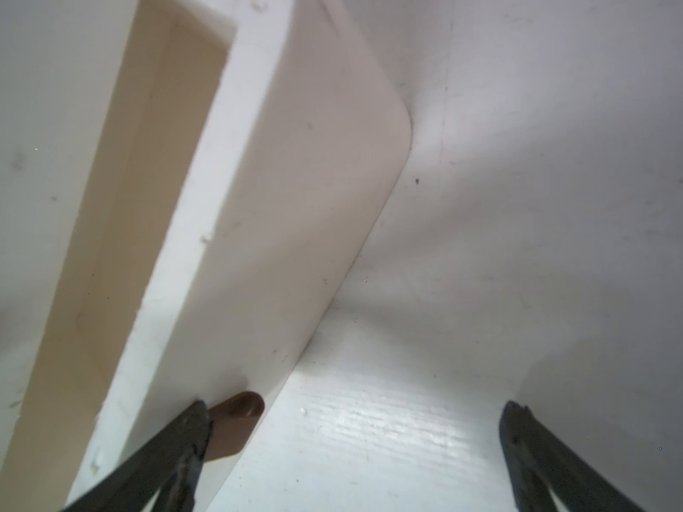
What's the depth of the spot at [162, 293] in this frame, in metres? 0.066
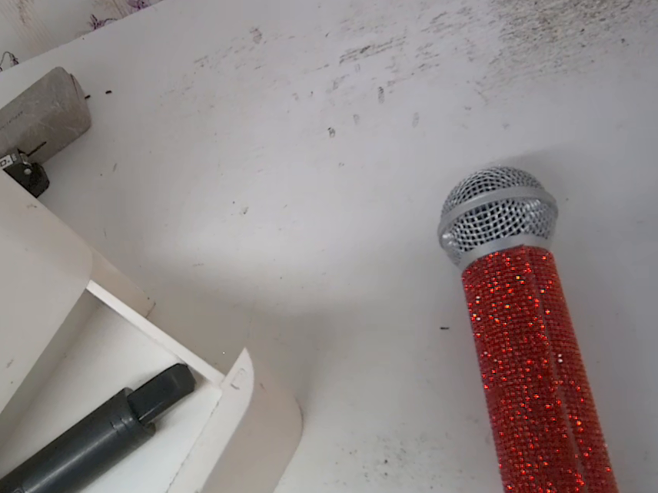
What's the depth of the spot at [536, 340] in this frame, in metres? 0.244
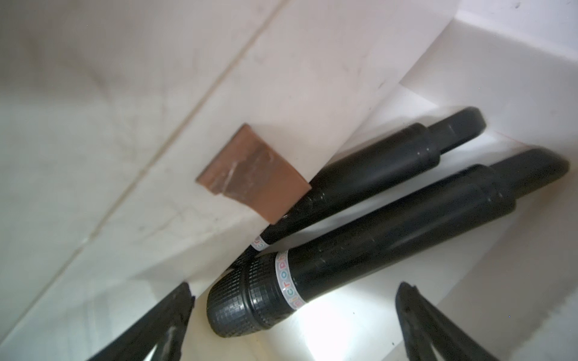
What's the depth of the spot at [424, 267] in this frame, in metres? 0.142
